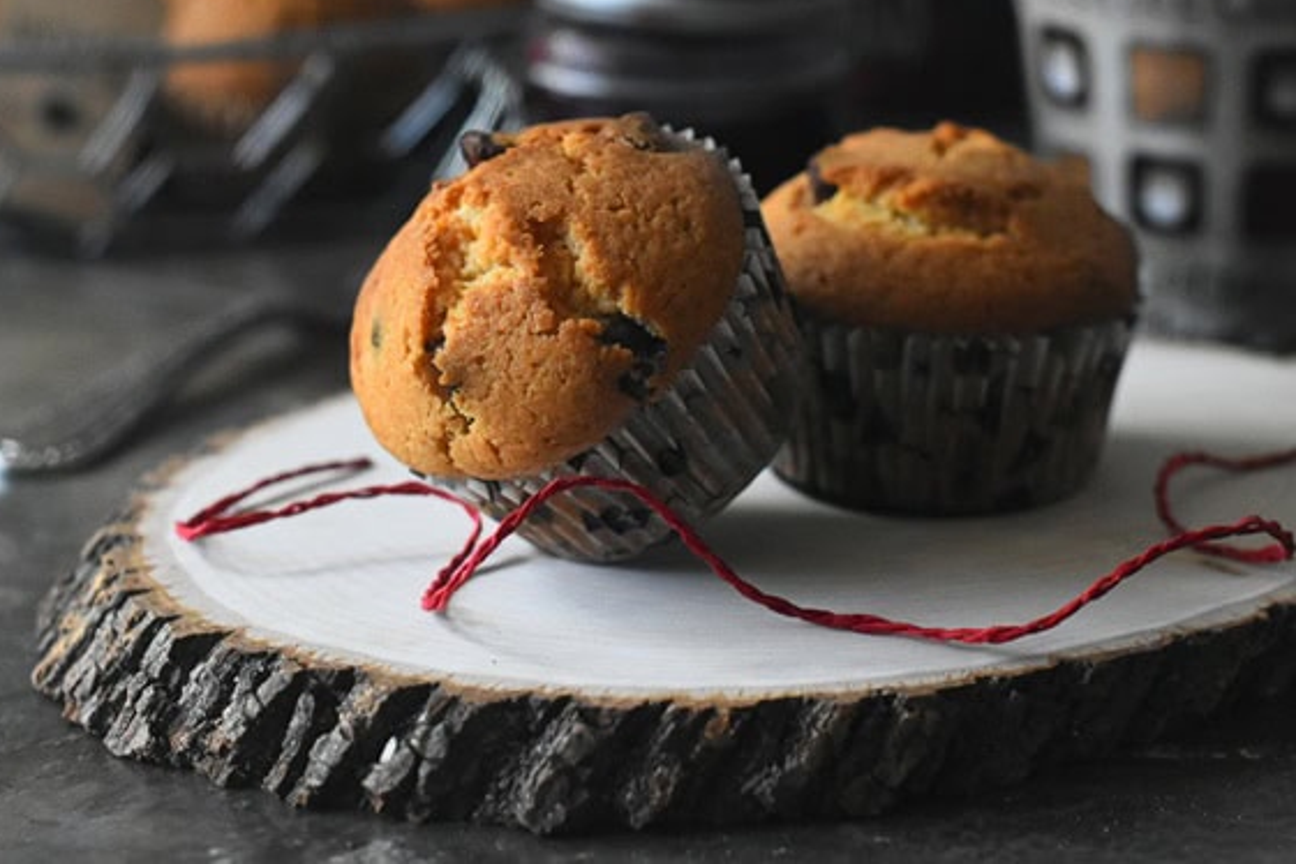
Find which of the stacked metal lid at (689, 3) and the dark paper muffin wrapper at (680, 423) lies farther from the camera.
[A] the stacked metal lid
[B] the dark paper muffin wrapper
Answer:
[A] the stacked metal lid
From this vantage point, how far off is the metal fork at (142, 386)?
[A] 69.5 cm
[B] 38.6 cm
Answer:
[A] 69.5 cm
